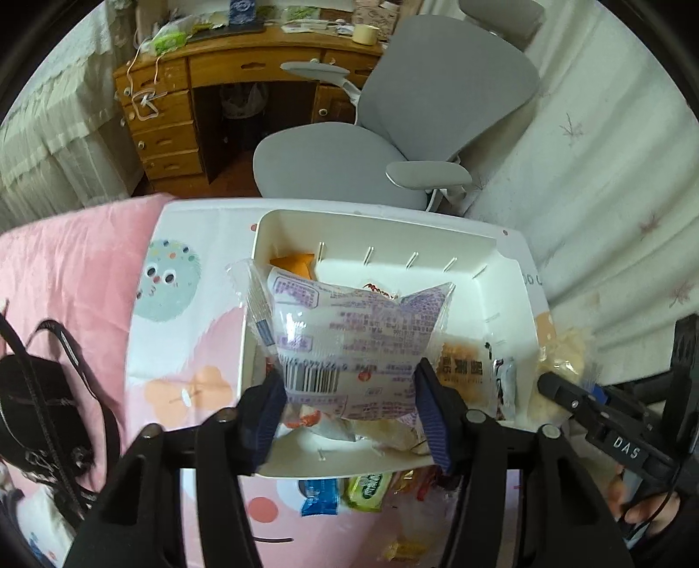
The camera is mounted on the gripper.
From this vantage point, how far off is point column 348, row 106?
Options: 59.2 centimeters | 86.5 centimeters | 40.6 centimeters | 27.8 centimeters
86.5 centimeters
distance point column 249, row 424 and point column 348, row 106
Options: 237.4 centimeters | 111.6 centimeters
111.6 centimeters
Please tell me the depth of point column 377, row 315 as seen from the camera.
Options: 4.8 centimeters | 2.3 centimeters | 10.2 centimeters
10.2 centimeters
